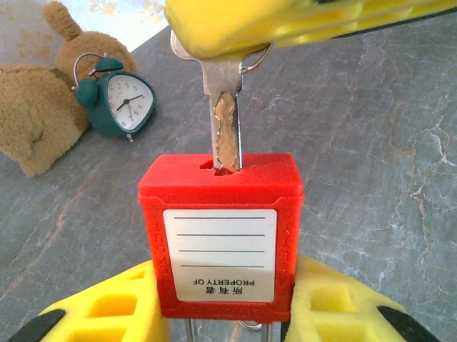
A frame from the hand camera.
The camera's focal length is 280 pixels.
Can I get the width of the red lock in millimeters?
Around 37 mm.
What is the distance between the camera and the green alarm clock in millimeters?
Around 372 mm.
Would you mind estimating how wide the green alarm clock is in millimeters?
Around 79 mm.
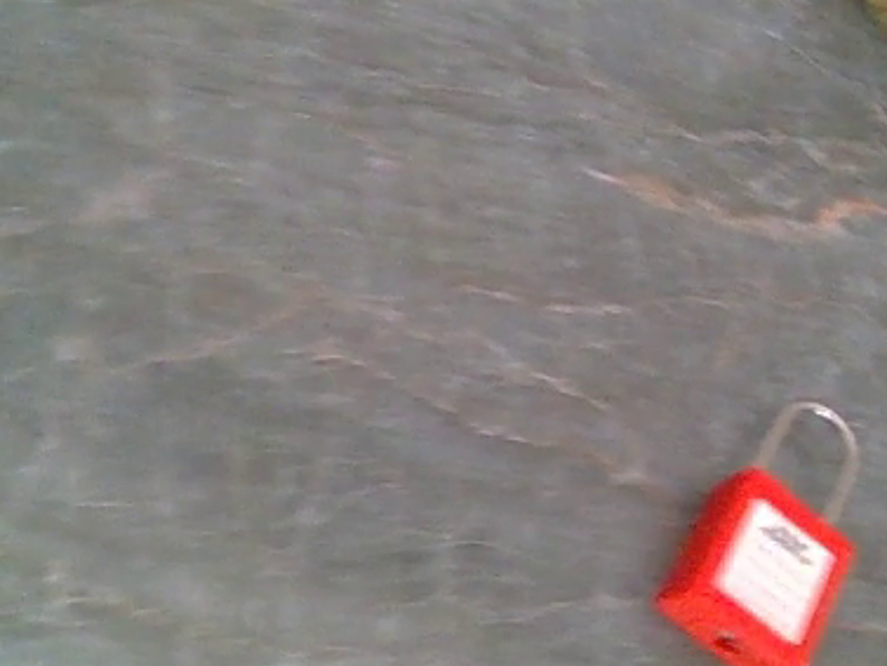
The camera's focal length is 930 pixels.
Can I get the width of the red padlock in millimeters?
Around 41 mm.
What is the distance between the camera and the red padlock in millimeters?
Around 246 mm.
